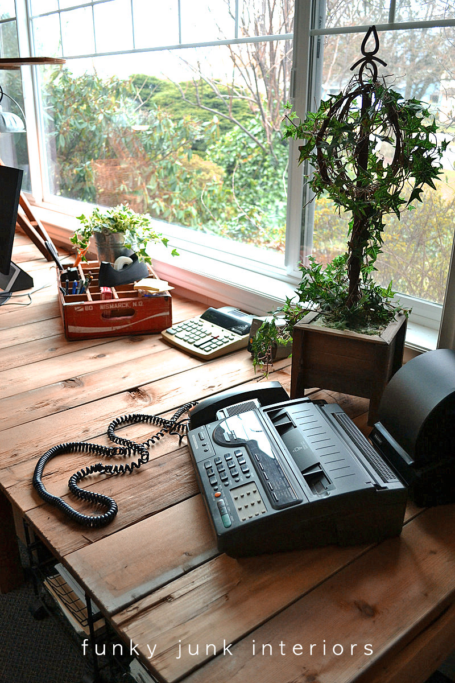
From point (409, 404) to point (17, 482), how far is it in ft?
2.40

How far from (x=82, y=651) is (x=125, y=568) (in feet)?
2.09

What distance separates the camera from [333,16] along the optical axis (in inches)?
62.3

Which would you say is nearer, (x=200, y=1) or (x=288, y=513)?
(x=288, y=513)

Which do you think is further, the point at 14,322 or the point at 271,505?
the point at 14,322

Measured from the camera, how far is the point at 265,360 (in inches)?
62.1

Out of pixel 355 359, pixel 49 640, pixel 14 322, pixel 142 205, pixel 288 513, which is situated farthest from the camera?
pixel 142 205

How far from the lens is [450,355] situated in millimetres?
1113

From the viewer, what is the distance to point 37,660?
1460 millimetres

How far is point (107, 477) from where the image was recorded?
113 cm

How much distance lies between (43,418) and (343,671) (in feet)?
2.78

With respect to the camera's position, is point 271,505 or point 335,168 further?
point 335,168

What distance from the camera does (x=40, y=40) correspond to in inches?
118

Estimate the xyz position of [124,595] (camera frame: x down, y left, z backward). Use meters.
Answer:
(0.37, 0.15, -0.85)

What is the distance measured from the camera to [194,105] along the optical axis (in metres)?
2.21

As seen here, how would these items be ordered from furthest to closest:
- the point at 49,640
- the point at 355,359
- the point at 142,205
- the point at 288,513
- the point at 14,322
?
the point at 142,205, the point at 14,322, the point at 49,640, the point at 355,359, the point at 288,513

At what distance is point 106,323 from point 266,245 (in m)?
0.66

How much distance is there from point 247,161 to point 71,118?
3.92 ft

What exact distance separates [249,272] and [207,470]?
115 cm

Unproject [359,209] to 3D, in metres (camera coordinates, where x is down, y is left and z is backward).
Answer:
(-0.27, -0.27, -1.20)

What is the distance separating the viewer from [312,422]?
1079 millimetres

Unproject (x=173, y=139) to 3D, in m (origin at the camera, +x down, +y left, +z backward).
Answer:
(-0.79, 0.21, -2.33)

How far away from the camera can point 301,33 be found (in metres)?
1.65
